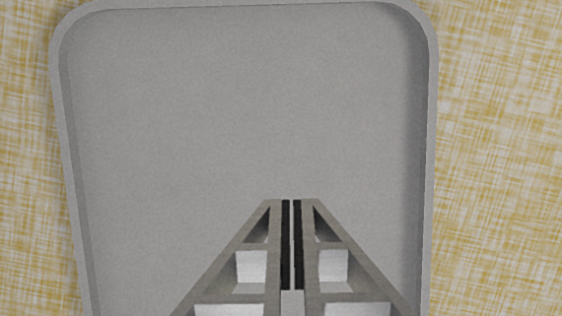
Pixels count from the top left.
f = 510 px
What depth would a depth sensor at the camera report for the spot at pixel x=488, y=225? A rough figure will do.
33 cm

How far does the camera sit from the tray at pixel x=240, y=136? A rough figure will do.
31 cm

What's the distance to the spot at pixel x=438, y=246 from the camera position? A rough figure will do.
33 cm

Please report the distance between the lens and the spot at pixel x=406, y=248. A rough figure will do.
33 cm

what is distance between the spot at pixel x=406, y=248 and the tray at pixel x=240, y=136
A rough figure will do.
13 cm

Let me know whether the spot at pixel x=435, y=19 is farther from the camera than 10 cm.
Yes

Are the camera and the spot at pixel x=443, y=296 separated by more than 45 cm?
No

